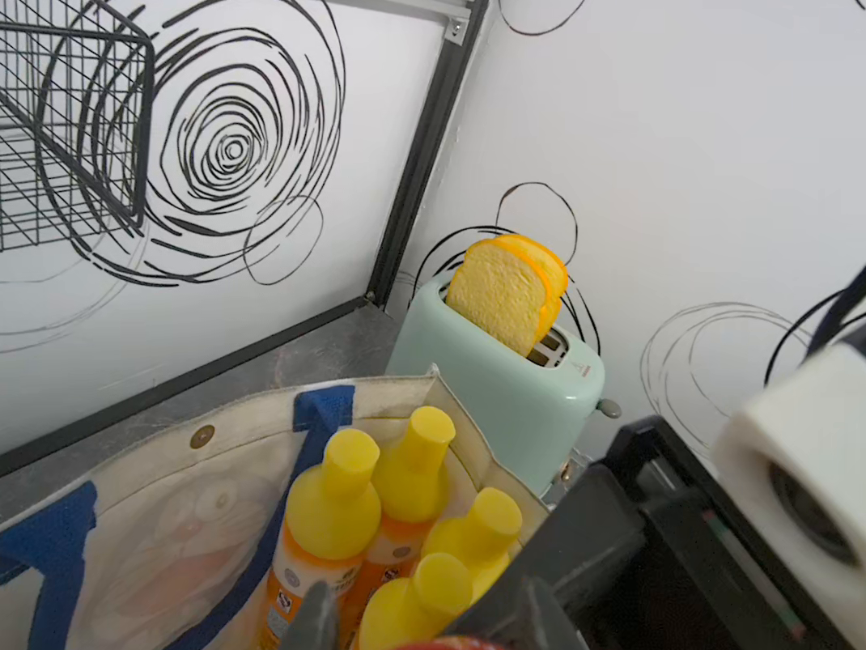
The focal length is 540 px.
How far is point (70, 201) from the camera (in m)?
0.440
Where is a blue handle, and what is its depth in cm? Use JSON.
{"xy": [44, 541], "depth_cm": 21.5}
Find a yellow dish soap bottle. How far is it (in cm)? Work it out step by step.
Position in the image: (330, 507)
Edges: (275, 549), (359, 569)
Size in the image = sqrt((359 - 275)**2 + (569 - 549)**2) = 86 px
Physical size ~ 4.8 cm
Distance = focal length * physical size / size in the image = 540 * 4.8 / 86 = 30.1 cm
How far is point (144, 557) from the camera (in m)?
0.287
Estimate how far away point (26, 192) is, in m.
0.412
